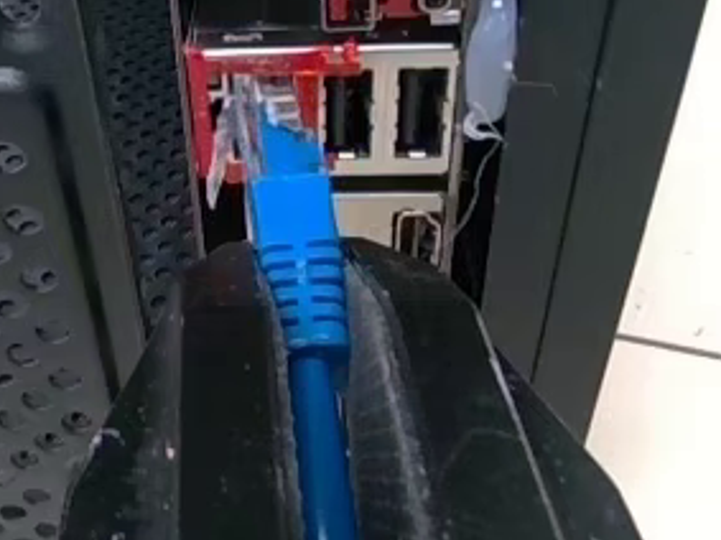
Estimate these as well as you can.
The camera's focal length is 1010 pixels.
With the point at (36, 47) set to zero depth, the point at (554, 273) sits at 3.0 centimetres.
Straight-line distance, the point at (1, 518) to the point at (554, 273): 10.5 centimetres.
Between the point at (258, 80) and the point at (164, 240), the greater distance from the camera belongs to the point at (164, 240).
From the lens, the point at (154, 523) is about 6.1 centimetres away.
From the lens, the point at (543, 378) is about 15.3 centimetres away.
